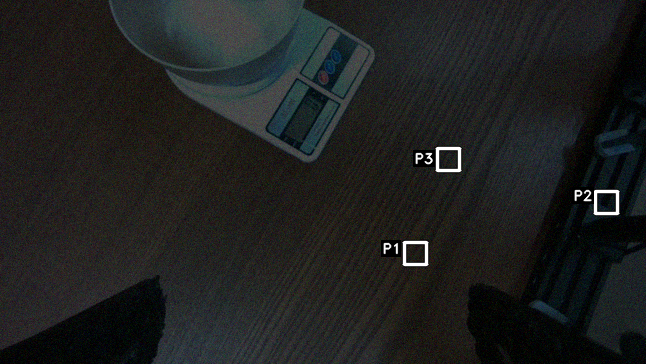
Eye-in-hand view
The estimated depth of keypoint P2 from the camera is 348 mm.
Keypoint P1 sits 346 mm from the camera.
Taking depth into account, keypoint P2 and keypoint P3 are 173 mm apart.
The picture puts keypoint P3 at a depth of 366 mm.
